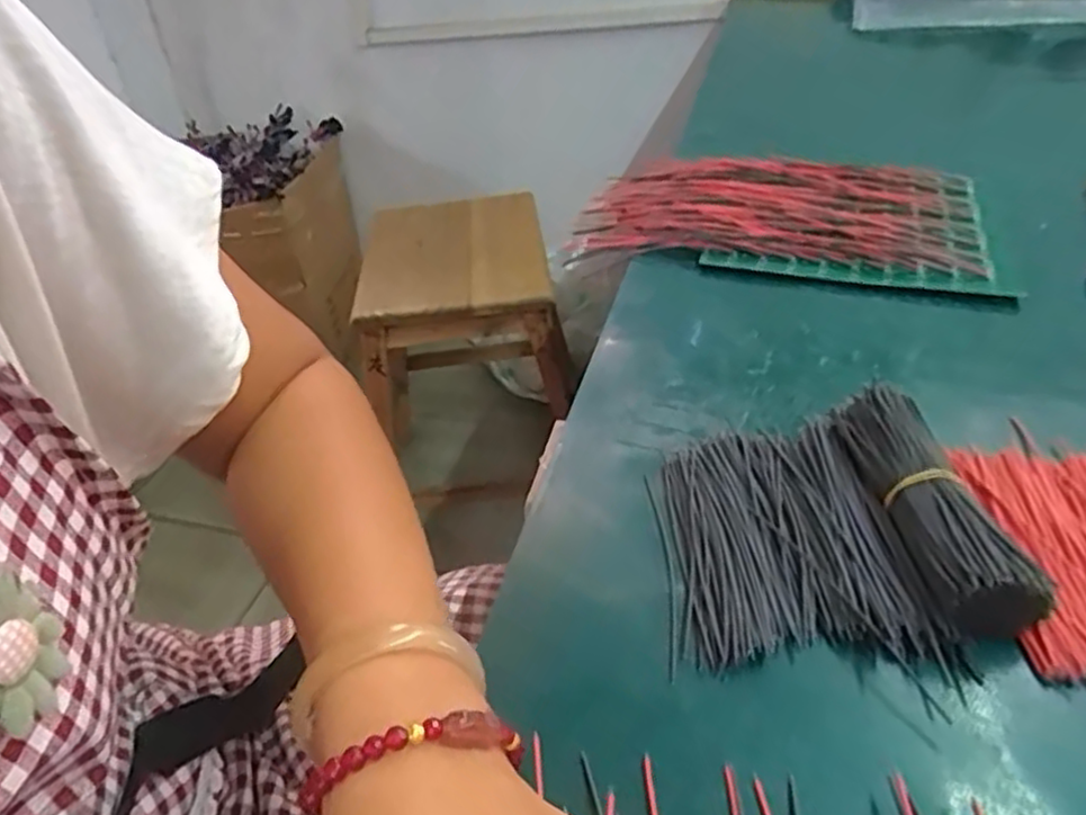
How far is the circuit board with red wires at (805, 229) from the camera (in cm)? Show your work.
Opposite edges: (579, 217), (985, 240)
True size: about 31.9 cm
Size in pixels = sqrt((985 - 579)^2 + (240 - 217)^2) = 407 px
Focal length: about 760 px
Depth = focal length * true size / size in pixels = 760 * 31.9 / 407 = 59.6 cm
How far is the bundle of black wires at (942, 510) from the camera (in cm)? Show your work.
Opposite edges: (845, 402), (1021, 632)
True size: about 12.3 cm
Size in pixels = sqrt((1021 - 845)^2 + (632 - 402)^2) = 290 px
Depth = focal length * true size / size in pixels = 760 * 12.3 / 290 = 32.2 cm
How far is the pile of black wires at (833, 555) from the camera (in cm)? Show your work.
Opposite edges: (670, 644), (964, 646)
True size: about 12.9 cm
Size in pixels = sqrt((964 - 670)^2 + (646 - 644)^2) = 294 px
Depth = focal length * true size / size in pixels = 760 * 12.9 / 294 = 33.3 cm
